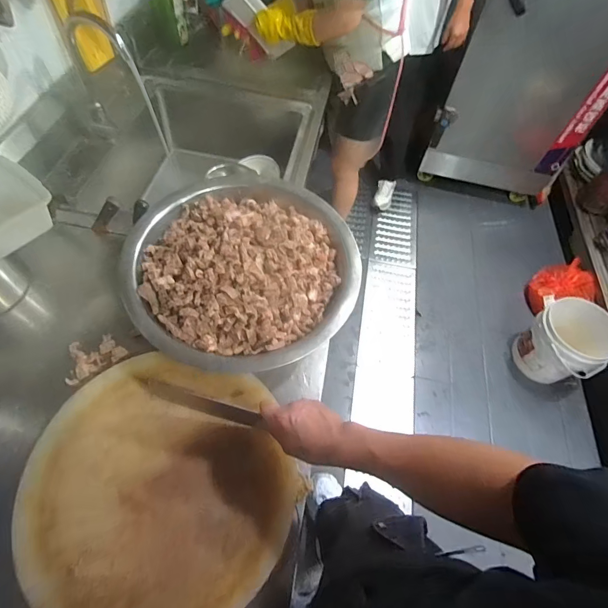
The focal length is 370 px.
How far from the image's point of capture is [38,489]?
555mm

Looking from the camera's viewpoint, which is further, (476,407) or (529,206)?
(529,206)

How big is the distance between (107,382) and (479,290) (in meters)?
1.646

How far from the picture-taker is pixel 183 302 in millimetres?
643

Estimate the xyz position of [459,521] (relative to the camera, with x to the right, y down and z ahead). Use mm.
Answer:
(162, 226, 409)

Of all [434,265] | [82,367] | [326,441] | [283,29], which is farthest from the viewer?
[434,265]

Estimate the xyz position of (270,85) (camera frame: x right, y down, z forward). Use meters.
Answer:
(-0.122, -0.786, 1.302)

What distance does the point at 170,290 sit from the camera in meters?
0.641

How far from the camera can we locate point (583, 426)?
143.4 cm

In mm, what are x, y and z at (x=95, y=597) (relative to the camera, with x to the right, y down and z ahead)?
(-274, 383, 500)

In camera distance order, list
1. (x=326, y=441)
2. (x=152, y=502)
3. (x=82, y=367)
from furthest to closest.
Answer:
(x=82, y=367) → (x=152, y=502) → (x=326, y=441)

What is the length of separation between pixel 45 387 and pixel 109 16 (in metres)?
0.990

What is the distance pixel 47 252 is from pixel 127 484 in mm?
541

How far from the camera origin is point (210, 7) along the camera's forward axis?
134.9 cm

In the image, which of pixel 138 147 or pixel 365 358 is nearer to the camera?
pixel 138 147

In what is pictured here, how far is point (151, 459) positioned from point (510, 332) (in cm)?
152.2

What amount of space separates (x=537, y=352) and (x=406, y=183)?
105.2cm

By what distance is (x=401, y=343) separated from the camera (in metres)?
1.607

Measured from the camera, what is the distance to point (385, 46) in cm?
113.0

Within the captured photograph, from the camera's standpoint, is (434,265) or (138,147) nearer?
(138,147)

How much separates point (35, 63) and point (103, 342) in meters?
0.705

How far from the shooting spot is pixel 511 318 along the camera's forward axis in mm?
1671

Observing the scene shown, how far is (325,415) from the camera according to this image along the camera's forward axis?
53.1 cm
